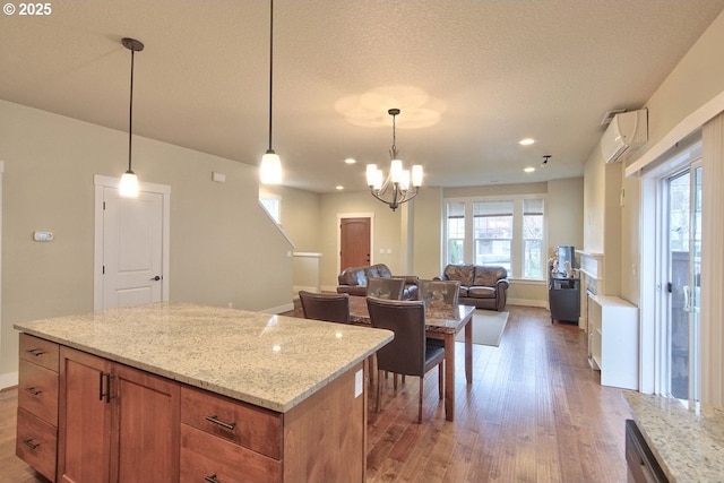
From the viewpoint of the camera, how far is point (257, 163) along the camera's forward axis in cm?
570

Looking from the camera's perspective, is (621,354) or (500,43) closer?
(500,43)

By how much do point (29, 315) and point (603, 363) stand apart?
539 centimetres

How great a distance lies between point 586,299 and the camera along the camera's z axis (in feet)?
17.2

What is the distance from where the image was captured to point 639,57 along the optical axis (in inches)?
92.0

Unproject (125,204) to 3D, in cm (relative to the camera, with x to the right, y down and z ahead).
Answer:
(-271, -43, 413)

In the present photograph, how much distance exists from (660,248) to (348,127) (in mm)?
3046

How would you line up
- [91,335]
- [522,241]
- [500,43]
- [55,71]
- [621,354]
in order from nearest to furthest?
1. [91,335]
2. [500,43]
3. [55,71]
4. [621,354]
5. [522,241]

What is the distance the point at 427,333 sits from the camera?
2.87m

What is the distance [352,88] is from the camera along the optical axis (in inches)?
112

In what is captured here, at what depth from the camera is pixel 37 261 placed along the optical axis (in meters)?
3.43

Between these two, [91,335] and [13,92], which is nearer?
[91,335]

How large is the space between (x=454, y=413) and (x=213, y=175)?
437 centimetres

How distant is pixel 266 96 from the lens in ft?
10.1

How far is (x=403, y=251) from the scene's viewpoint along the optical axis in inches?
320

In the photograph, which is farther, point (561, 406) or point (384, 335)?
point (561, 406)

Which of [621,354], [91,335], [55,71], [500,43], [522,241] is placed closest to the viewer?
[91,335]

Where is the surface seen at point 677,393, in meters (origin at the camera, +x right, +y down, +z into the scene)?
(2.62, 1.26, 3.00)

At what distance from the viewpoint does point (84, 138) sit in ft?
12.4

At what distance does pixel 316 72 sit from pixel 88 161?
2.84 metres

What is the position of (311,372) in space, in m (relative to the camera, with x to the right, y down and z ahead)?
(-0.18, 0.48, 1.31)

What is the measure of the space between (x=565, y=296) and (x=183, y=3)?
622 centimetres

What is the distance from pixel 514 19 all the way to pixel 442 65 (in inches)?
22.4
